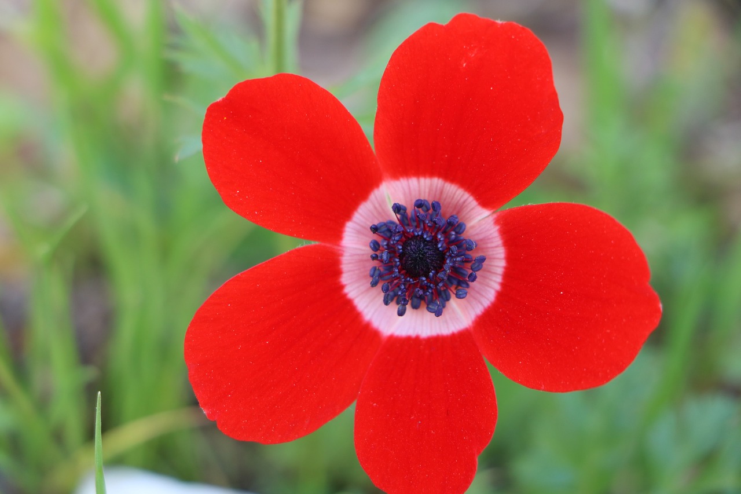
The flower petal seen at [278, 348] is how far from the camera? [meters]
0.101
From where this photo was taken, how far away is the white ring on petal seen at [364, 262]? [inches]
4.3
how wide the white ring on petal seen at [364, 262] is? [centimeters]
1.7
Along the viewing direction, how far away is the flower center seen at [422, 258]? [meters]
0.103
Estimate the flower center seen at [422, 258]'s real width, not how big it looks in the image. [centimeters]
1.2
